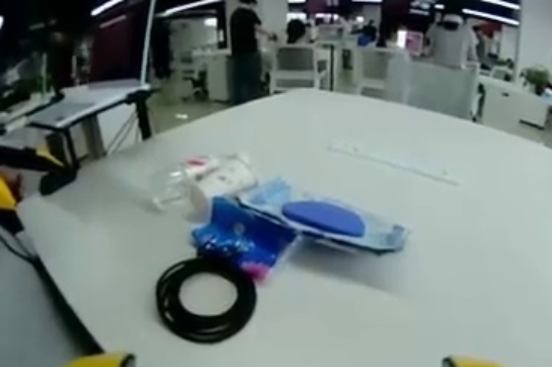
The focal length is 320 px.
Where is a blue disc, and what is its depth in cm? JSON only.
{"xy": [334, 218], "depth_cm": 38.4}
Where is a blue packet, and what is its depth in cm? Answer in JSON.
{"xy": [236, 233], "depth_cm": 40.0}
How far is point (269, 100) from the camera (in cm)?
110.1
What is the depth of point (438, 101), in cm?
124.0
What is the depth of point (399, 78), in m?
1.322
